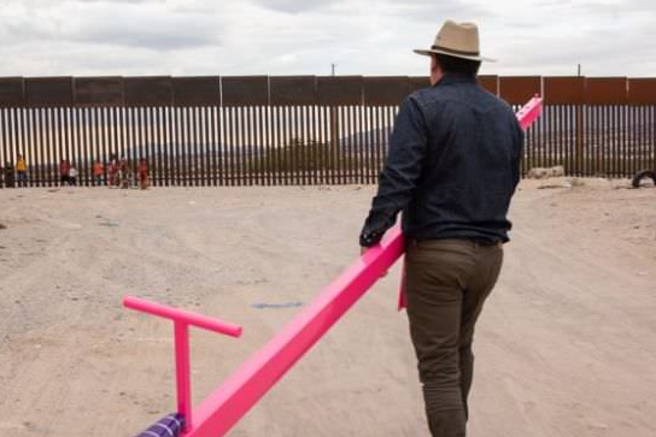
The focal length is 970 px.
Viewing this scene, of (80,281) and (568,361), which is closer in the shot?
(568,361)

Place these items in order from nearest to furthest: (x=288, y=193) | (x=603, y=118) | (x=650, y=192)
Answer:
1. (x=650, y=192)
2. (x=288, y=193)
3. (x=603, y=118)

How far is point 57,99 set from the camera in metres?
25.2

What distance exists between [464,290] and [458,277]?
14 centimetres

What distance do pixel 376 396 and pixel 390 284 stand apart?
367 cm

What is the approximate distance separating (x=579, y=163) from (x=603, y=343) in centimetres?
2182

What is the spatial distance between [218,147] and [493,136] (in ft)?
73.3

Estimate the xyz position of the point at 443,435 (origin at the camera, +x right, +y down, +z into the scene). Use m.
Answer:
(0.46, 0.87, 3.90)

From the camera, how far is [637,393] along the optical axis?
564cm

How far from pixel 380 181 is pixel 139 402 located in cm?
237

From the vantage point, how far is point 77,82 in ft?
82.4

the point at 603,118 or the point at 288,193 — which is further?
the point at 603,118

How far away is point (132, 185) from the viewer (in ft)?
82.0

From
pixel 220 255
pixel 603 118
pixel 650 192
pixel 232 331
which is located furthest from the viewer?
pixel 603 118

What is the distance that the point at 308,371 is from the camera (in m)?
6.12

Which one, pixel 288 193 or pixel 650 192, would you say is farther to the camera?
pixel 288 193

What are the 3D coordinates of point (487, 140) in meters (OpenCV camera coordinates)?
(0.64, -0.31, 3.95)

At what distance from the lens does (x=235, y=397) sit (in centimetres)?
314

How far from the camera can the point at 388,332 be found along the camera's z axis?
285 inches

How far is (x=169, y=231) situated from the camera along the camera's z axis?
1415 cm

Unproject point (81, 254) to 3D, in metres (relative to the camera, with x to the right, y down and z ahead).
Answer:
(-2.98, 0.44, 11.53)

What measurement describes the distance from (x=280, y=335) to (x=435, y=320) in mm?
822

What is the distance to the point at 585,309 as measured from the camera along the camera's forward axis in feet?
26.3
